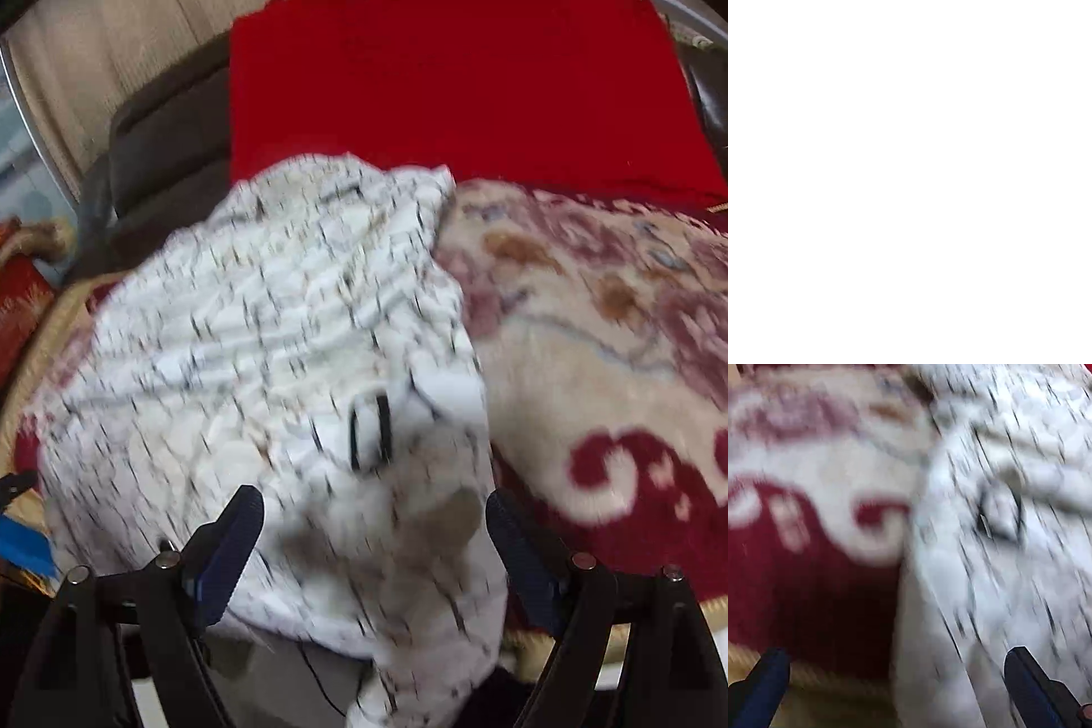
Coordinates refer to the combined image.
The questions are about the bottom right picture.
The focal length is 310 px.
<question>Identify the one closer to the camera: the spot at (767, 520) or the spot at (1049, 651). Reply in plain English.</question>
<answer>Depth-wise, of the spot at (767, 520) and the spot at (1049, 651), the nearer is the spot at (1049, 651).</answer>
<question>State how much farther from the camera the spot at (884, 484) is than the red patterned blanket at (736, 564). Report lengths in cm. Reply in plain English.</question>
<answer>With the red patterned blanket at (736, 564) set to zero depth, the spot at (884, 484) sits at 4.6 centimetres.</answer>
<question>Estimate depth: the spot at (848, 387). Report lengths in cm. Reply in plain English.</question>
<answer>From the lens, the spot at (848, 387) is about 29.8 centimetres away.</answer>
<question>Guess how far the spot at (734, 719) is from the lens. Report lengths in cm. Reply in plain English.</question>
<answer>In camera coordinates, the spot at (734, 719) has a depth of 6.0 centimetres.</answer>
